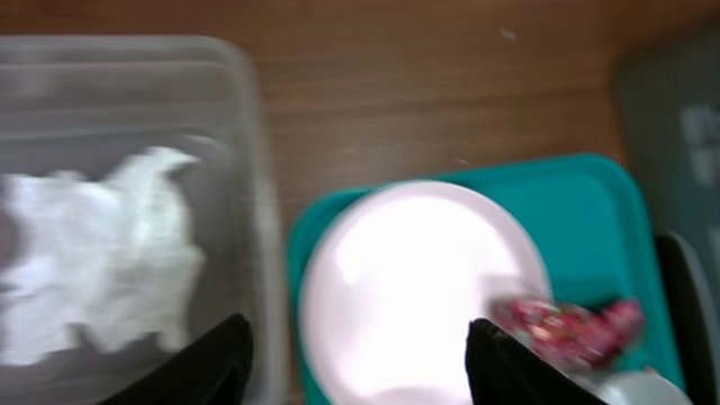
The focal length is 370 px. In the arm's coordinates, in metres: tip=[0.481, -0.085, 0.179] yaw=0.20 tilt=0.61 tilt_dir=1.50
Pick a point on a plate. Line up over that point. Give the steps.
Plate: pixel (425, 252)
Spot straight below the gripper: (315, 282)
Offset right in the picture ≈ 0.085 m
Offset up in the picture ≈ 0.021 m
Picture right, in the arm's axes = (cos(yaw), sin(yaw)) = (cos(0.20), sin(0.20)) = (0.980, 0.199)
Picture up, in the arm's axes = (-sin(yaw), cos(yaw)) = (-0.199, 0.980)
Move = offset right * picture right + offset up * picture up = 0.085 * (0.980, 0.199) + 0.021 * (-0.199, 0.980) = (0.079, 0.037) m
Goal = tip + move = (0.481, -0.085) + (0.079, 0.037) = (0.560, -0.048) m
Distance to move = sqrt(0.079^2 + 0.037^2) = 0.087 m
Lined up already (within 0.02 m)? 0.087 >= 0.02, so no
